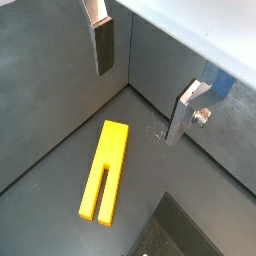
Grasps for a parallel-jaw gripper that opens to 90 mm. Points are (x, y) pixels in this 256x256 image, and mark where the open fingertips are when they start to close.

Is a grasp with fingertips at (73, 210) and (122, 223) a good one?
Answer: No

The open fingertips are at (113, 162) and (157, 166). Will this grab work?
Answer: No

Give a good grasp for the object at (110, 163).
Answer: [[89, 163], [126, 173]]

